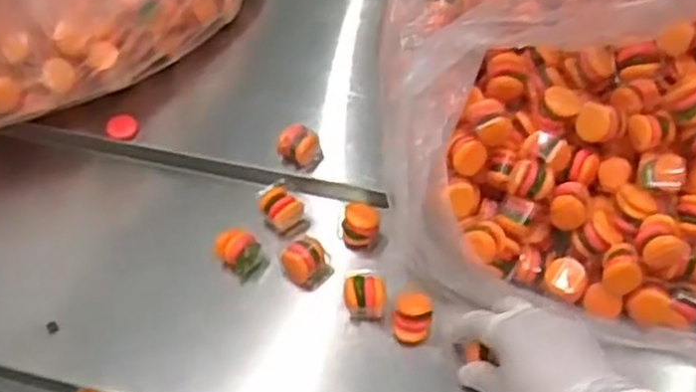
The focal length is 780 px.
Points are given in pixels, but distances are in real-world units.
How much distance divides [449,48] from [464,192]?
11.2 cm

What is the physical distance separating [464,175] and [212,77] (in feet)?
1.110

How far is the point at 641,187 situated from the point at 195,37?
0.454 m

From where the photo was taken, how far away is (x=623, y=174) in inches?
23.68

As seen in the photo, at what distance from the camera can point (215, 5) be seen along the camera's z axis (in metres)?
0.795

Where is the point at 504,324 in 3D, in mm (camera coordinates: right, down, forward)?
(105, 86, 516)

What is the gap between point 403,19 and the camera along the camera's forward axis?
2.111 ft

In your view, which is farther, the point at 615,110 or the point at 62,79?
the point at 62,79

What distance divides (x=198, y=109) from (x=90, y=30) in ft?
0.520

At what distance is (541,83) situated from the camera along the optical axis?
62.9cm

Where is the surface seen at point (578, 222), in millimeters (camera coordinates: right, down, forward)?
(174, 20, 583)

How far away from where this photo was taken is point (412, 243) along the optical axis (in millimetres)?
605

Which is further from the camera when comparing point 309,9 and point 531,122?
point 309,9

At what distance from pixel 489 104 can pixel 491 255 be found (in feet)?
0.391

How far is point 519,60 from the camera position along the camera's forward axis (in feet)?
2.084

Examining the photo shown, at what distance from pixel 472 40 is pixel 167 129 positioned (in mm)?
352

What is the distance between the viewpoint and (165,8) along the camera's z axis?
0.754 m

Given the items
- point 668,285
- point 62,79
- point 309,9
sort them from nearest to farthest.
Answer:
point 668,285, point 62,79, point 309,9

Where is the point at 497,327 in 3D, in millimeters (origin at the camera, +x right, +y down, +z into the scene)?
(101, 88, 519)

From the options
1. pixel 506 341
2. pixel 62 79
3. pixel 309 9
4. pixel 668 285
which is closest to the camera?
pixel 506 341

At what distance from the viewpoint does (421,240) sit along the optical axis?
0.600 metres

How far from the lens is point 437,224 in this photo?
23.23 inches

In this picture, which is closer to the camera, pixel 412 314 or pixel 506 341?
pixel 506 341
